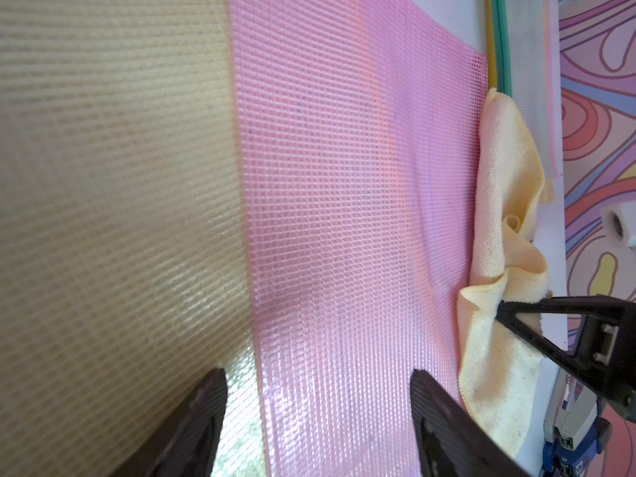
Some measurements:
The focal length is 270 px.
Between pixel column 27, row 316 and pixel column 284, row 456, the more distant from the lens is pixel column 284, row 456.
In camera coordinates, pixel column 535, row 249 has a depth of 23 centimetres.
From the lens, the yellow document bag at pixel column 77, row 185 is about 7 centimetres away.
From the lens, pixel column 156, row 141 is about 8 centimetres away.
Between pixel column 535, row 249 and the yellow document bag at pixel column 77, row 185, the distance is 30 centimetres.
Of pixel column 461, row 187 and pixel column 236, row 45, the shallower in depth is pixel column 236, row 45.
